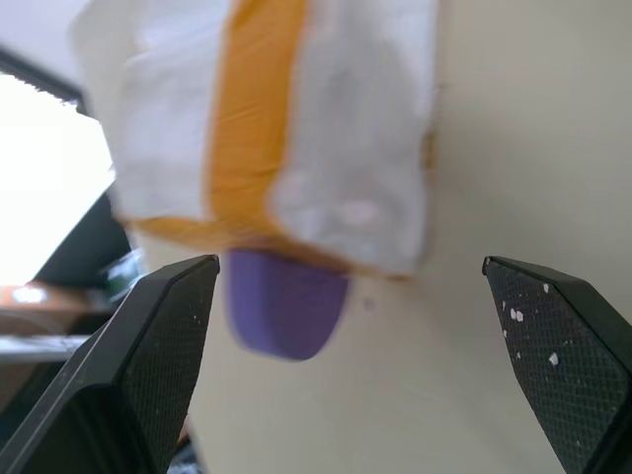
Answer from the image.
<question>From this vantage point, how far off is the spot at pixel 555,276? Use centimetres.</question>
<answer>7.9 cm</answer>
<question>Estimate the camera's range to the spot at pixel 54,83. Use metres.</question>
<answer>0.881 m</answer>
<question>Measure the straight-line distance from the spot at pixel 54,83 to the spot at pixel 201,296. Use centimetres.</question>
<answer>104.6 cm</answer>
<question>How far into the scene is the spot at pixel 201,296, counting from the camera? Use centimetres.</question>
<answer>8.9 cm</answer>
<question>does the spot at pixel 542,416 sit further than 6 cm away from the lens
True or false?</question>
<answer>true</answer>
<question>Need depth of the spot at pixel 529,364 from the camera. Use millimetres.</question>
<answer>82 mm</answer>
